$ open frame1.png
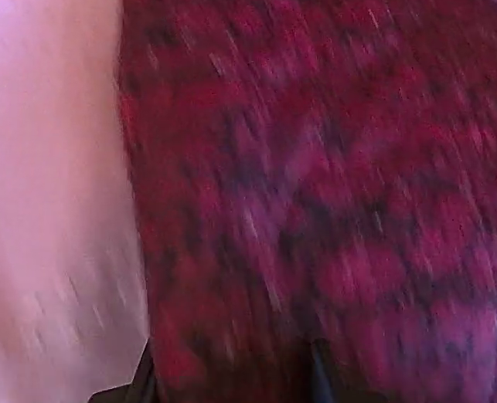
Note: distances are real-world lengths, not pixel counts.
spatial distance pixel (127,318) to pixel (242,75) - 3 inches.
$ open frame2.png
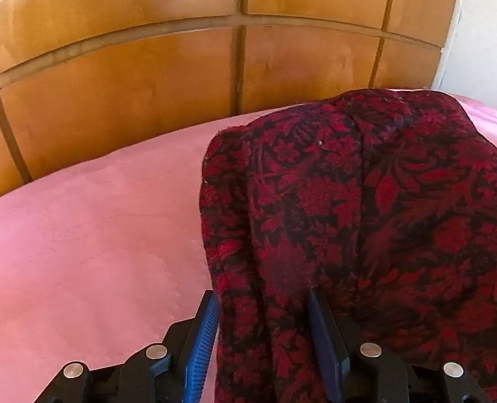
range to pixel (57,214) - 9 inches.
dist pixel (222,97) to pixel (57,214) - 12 inches.
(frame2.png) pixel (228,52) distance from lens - 16 inches.
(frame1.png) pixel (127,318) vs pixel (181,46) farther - Pixel (181,46).
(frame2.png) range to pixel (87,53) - 11 inches.
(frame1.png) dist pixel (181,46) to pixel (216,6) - 1 inch.
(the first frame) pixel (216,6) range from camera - 7 inches.
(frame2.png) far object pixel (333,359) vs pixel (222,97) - Pixel (222,97).
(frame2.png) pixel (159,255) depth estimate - 8 inches.
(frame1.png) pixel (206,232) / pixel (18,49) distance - 4 inches.
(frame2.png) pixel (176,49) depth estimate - 14 inches.
